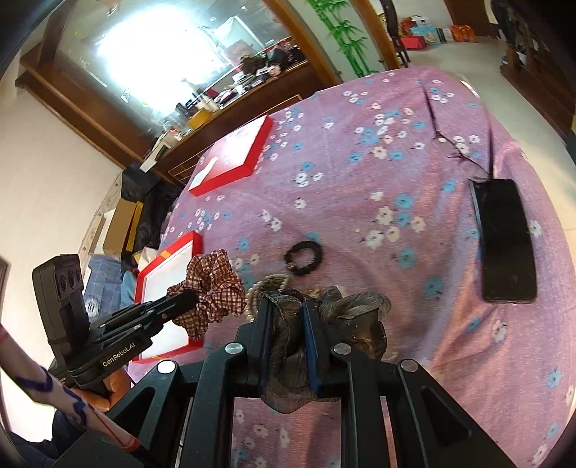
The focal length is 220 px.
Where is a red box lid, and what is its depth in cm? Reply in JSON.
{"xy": [233, 158], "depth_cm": 52.4}
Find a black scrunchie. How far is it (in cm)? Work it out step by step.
Position in the image: (306, 244)
Edges: (287, 267), (321, 247)
Apparent size = √((321 - 287)² + (267 - 247)²) = 39 px
True size ≈ 5.5 cm
Distance from the camera = focal length × true size / apparent size = 220 × 5.5 / 39 = 31.0 cm
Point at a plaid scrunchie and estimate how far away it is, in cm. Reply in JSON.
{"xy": [211, 277], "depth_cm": 20.2}
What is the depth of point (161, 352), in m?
0.383
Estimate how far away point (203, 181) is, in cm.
56.5
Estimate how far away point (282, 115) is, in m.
0.577
